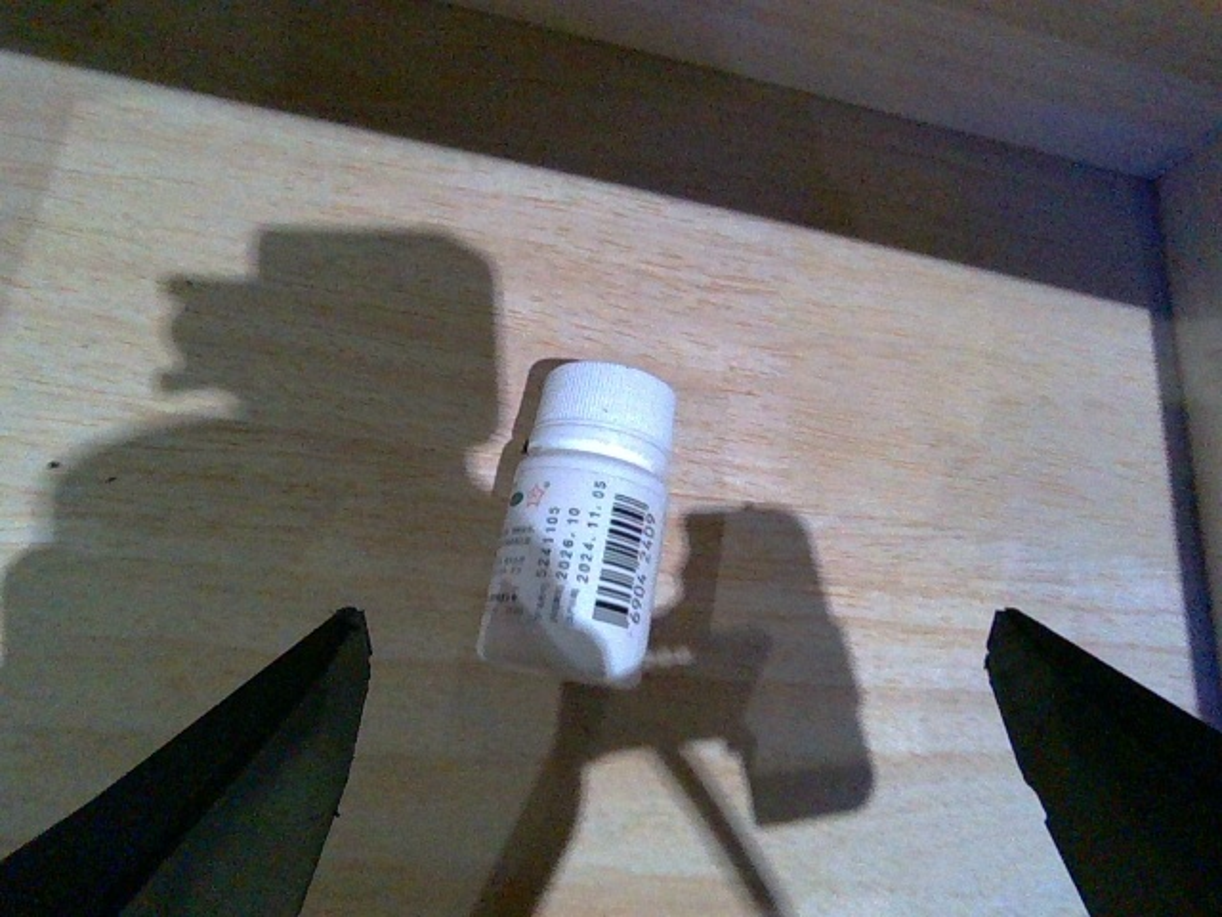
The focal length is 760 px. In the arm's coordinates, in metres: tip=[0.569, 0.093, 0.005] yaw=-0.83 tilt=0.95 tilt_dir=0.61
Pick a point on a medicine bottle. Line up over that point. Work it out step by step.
Medicine bottle: pixel (583, 524)
Where the gripper would land: (625, 669)
Gap right in the image ≈ -0.009 m
Gap up in the image ≈ 0.023 m
Image right, in the arm's axes = (cos(yaw), sin(yaw)) = (cos(-0.83), sin(-0.83)) = (0.675, -0.738)
Image up, in the arm's axes = (-sin(yaw), cos(yaw)) = (0.738, 0.675)
Move = gap right × image right + gap up × image up = -0.009 × (0.675, -0.738) + 0.023 × (0.738, 0.675) = (0.011, 0.022) m
Target = tip + move = (0.569, 0.093) + (0.011, 0.022) = (0.580, 0.115) m
Length of the move = √(0.011² + 0.022²) = 0.025 m
Lined up before moving (within 0.02 m)? 0.025 ≥ 0.02, so no
